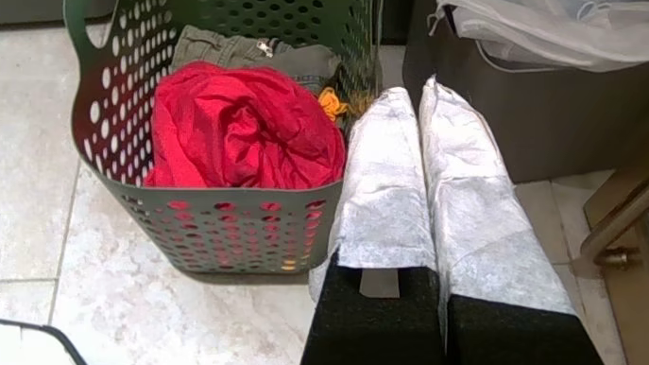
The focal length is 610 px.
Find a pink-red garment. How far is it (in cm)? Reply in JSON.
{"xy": [247, 133], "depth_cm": 68.3}
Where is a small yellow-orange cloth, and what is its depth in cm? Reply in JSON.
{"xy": [328, 97], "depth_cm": 79.2}
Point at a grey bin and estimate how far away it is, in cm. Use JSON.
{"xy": [567, 114], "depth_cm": 73.5}
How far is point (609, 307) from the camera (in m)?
0.831
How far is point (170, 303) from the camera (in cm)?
73.8
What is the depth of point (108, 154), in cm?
59.3
